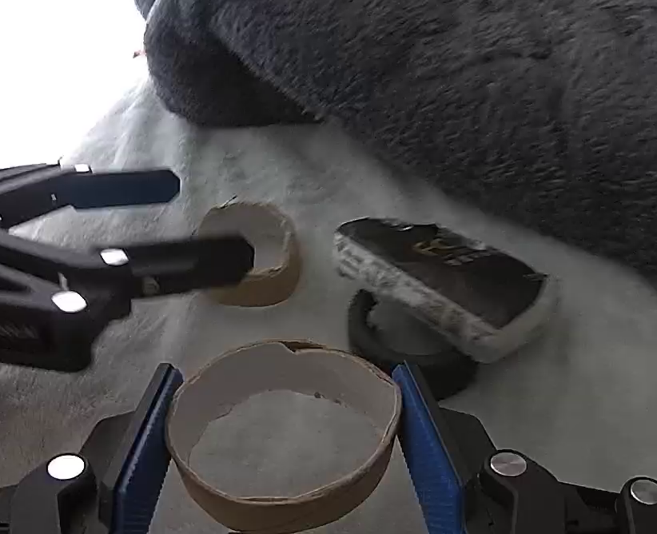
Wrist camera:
Depth estimate for pixel 484,436, please. Measure in inches. Just the number. Answer: 3
Depth estimate for pixel 587,128, please. Measure in inches. Just the number. Answer: 6
Depth estimate for pixel 629,209, please. Measure in inches. Just the number. Answer: 6
Depth estimate for pixel 244,132, please. Measure in inches. Just the number. Answer: 12
Depth estimate for pixel 514,46, please. Measure in inches. Just the number. Answer: 7
Depth estimate for pixel 532,223, please. Measure in inches. Just the number. Answer: 8
Could you estimate how far pixel 420,23 is from the camera (inches)? Just the number. Answer: 8
How far is pixel 532,223 away from pixel 420,23 (inches)? Just the number. Answer: 4
